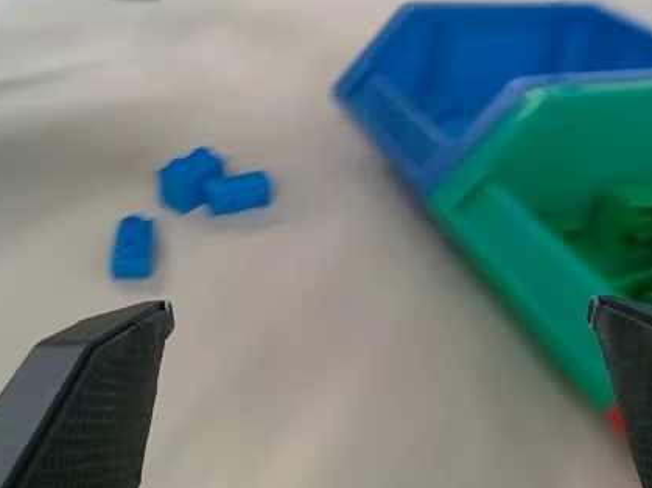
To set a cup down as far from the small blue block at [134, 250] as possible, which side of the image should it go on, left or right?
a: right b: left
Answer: a
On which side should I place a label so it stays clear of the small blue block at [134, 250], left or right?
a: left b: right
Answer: b
